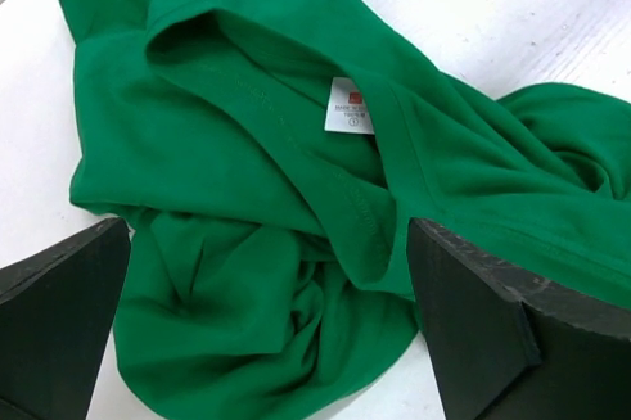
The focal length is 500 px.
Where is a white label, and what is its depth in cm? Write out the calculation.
Pixel: (347, 112)
Edge pixels: (328, 103), (366, 106)
Apparent span = √((366 − 328)² + (106 − 103)²) = 38 px
Physical span ≈ 2.1 cm
Distance = focal length × physical span / apparent span = 500 × 2.1 / 38 = 27.6 cm
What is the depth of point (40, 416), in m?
0.096
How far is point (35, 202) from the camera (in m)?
0.379
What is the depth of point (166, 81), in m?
0.313
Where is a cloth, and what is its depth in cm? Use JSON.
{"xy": [267, 302], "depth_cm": 25.1}
